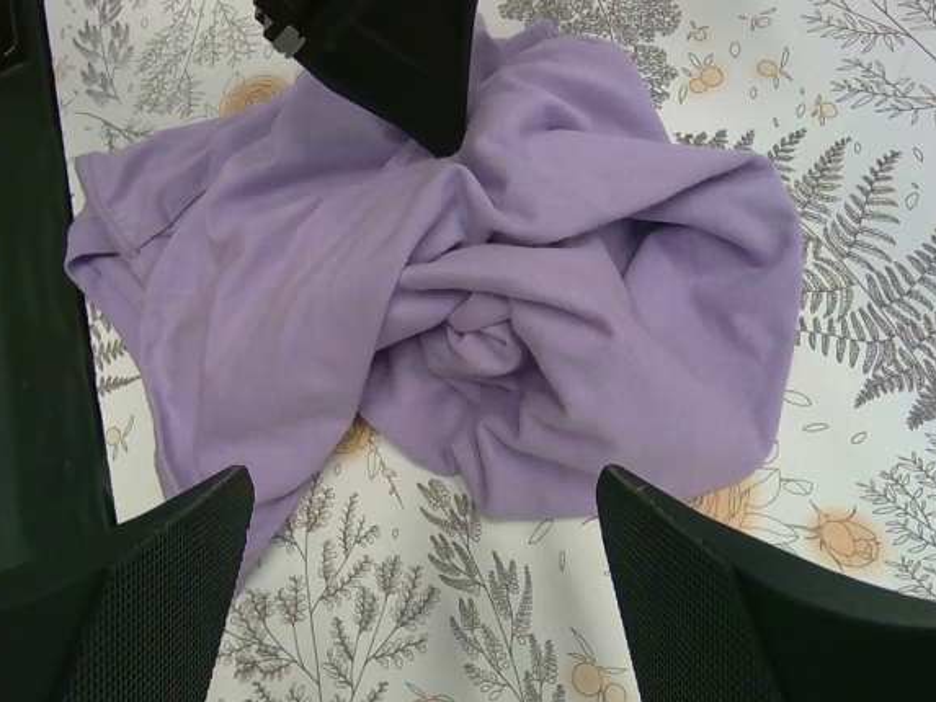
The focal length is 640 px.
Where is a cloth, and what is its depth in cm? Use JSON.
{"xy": [561, 301], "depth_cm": 20.2}
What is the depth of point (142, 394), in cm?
30.4
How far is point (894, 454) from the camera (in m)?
0.235
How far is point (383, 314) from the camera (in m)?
0.216
